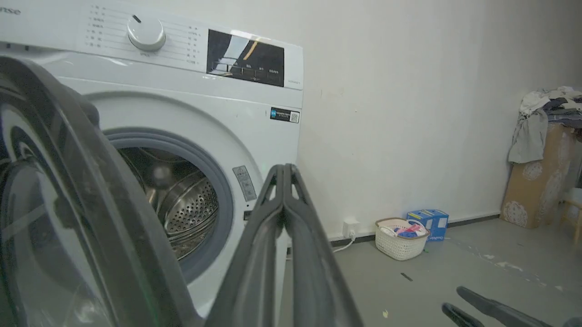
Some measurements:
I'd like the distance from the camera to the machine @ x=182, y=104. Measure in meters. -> Roughly 0.392 m.
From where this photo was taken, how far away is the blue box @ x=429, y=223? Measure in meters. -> Roughly 1.416 m.
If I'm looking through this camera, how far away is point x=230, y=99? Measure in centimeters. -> Roughly 41.5 cm.
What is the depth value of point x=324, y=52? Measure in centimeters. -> Roughly 103.3 cm.
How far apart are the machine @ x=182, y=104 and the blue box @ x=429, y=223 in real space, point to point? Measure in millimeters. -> Roughly 1592 mm.
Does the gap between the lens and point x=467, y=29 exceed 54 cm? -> Yep.
